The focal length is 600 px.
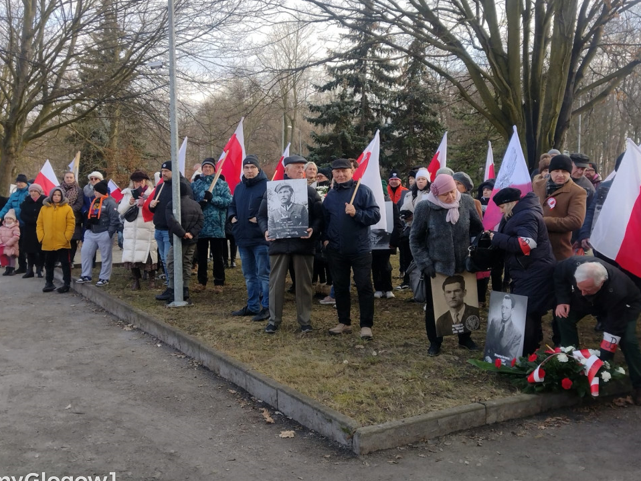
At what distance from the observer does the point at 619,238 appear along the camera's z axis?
20.3 feet

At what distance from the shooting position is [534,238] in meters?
5.74

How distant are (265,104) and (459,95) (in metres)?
5.14

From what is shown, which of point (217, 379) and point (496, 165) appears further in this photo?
point (496, 165)

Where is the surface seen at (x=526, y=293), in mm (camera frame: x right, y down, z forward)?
(2018, 520, 5871)

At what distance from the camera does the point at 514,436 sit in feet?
15.2

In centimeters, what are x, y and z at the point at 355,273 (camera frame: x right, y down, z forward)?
(41, 39, 703)

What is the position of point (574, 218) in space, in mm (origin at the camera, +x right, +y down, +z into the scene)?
(2742, -235, 6489)

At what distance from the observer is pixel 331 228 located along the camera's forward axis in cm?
712

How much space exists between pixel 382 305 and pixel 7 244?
31.0ft

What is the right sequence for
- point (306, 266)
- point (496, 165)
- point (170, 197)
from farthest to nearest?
1. point (496, 165)
2. point (170, 197)
3. point (306, 266)

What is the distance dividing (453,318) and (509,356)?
0.82 m

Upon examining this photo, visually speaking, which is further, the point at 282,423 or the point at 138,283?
the point at 138,283

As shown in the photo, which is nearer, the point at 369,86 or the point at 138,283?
the point at 138,283

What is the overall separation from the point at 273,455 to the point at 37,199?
976 centimetres

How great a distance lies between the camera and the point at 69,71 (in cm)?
2099

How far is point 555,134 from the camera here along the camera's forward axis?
13341 millimetres

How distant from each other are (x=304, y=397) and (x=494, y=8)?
11.1 meters

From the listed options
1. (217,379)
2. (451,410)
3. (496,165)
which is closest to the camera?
(451,410)

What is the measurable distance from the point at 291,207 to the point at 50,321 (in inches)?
169

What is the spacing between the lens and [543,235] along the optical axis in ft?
19.2

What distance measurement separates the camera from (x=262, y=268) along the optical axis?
26.9ft

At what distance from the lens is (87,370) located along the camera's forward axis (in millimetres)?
6431
